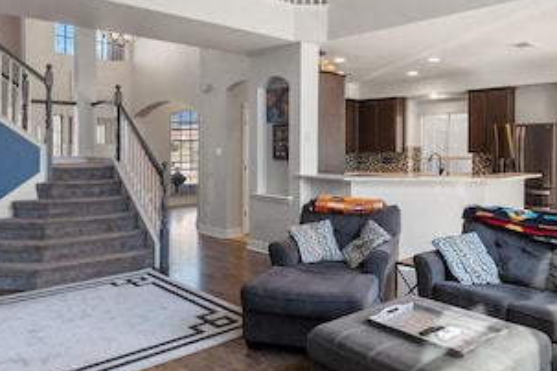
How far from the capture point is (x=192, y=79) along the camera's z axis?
9.79m

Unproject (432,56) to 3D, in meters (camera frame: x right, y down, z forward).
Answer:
(2.20, -1.85, 6.65)

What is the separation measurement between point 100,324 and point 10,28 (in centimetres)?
948

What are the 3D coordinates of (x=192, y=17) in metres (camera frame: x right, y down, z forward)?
(-0.86, -1.74, 4.97)

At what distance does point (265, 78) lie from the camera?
664 cm

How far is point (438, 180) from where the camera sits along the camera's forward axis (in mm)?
5617

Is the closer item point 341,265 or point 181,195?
point 341,265

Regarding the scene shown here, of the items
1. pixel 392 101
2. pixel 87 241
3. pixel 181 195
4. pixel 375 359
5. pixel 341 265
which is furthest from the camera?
pixel 181 195

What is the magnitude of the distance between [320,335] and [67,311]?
2728mm

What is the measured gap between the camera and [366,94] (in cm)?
1003

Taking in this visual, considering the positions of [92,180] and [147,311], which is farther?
[92,180]

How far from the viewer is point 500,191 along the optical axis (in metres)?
6.16

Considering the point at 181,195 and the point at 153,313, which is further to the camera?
the point at 181,195

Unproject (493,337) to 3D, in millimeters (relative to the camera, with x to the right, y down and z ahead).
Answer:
(1061, 735, 2370)

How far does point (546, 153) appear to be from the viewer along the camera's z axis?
23.7 feet

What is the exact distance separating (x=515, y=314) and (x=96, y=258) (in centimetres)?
420

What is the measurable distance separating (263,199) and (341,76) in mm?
2004

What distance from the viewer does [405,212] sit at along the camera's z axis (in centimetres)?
566

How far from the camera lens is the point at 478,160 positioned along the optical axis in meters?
7.16

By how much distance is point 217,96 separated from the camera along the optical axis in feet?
26.0

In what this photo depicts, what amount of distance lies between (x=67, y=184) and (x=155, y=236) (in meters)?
1.33

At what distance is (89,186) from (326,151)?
306 cm

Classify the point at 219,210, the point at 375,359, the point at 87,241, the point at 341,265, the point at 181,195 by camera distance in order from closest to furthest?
the point at 375,359 < the point at 341,265 < the point at 87,241 < the point at 219,210 < the point at 181,195
